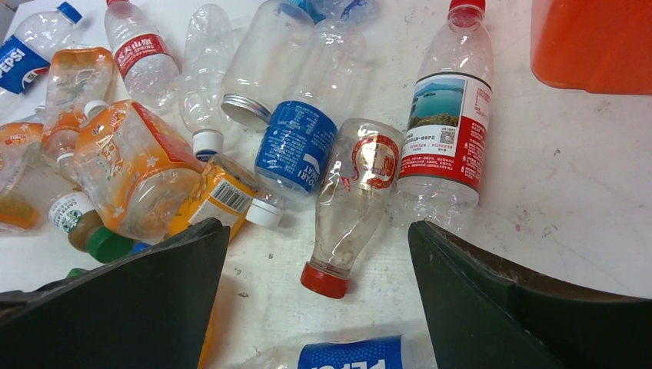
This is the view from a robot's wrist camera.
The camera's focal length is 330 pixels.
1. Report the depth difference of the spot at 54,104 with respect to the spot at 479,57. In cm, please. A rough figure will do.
The additional distance from the camera to the spot at 54,104, beyond the spot at 479,57, is 18 cm.
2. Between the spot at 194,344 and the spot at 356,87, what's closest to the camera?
Between the spot at 194,344 and the spot at 356,87, the one more in the foreground is the spot at 194,344.
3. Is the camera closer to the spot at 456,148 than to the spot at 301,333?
yes
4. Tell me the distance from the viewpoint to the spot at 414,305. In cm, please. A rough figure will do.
The z-distance from the camera to the spot at 414,305 is 27 cm.
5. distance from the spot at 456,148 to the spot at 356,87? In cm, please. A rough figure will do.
The estimated distance from the spot at 356,87 to the spot at 456,148 is 15 cm.
